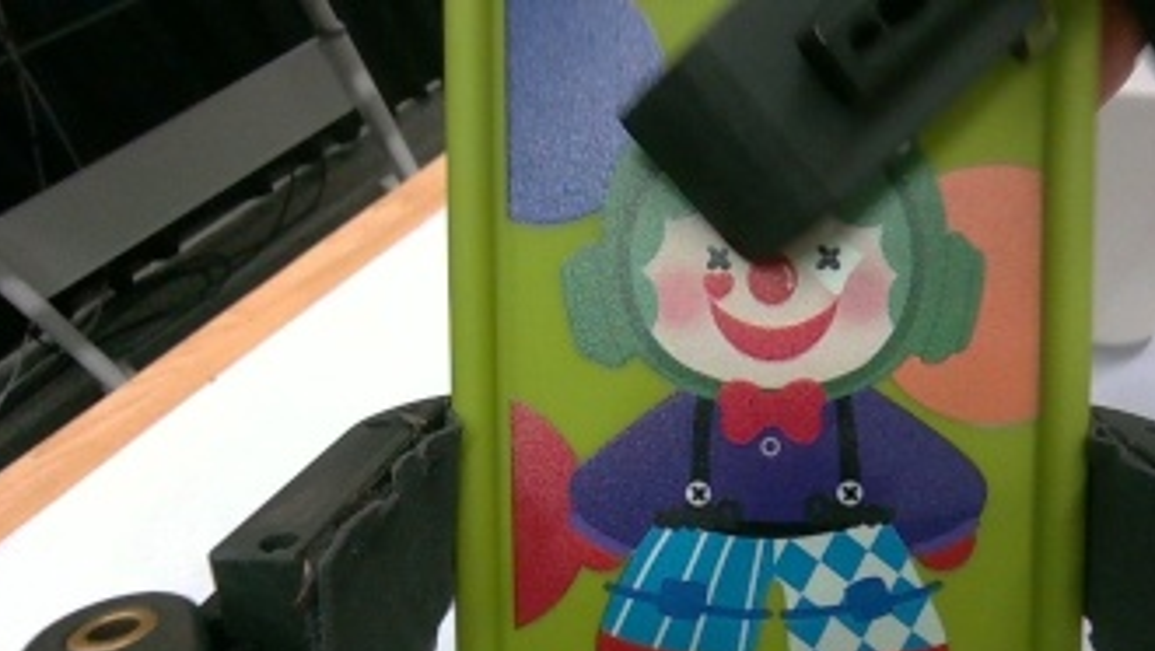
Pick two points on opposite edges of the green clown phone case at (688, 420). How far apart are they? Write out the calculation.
Real span ≈ 6.8 cm
Endpoints: (467, 420), (1083, 420)
Apparent span = 1083 − 467 = 616 px
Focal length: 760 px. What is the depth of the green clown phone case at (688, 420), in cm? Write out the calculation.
Depth = focal length × real span ÷ apparent span = 760 × 6.8 ÷ 616 = 8.4 cm
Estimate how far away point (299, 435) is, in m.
0.326
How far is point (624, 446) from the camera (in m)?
0.086
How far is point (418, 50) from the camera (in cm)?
218.5
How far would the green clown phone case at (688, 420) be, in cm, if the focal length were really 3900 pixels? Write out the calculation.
Depth = focal length × real span ÷ apparent span = 3900 × 6.8 ÷ 616 = 43.1 cm
